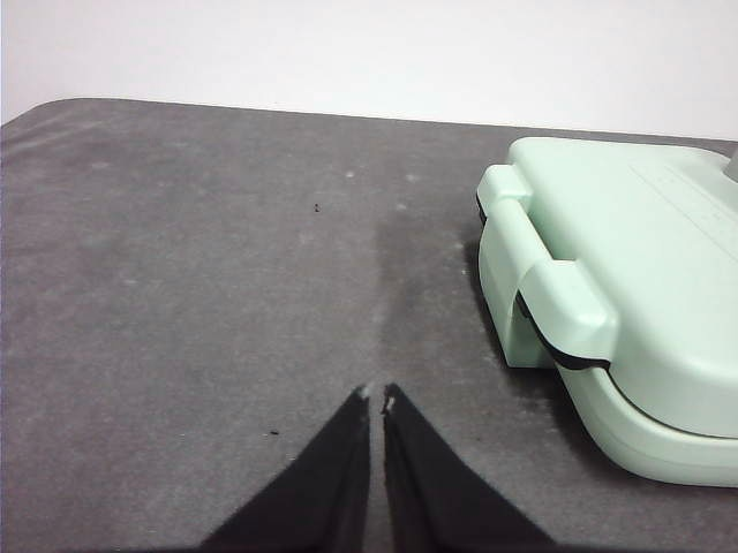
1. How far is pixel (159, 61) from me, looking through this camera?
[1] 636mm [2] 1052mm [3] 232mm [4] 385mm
1
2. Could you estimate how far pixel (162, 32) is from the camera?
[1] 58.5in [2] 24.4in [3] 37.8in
2
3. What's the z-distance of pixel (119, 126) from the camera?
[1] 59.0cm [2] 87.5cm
1
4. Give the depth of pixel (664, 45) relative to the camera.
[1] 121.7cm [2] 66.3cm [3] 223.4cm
2
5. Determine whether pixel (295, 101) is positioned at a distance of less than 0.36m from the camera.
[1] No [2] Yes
1
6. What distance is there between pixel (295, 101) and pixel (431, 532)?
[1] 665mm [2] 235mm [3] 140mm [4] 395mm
1
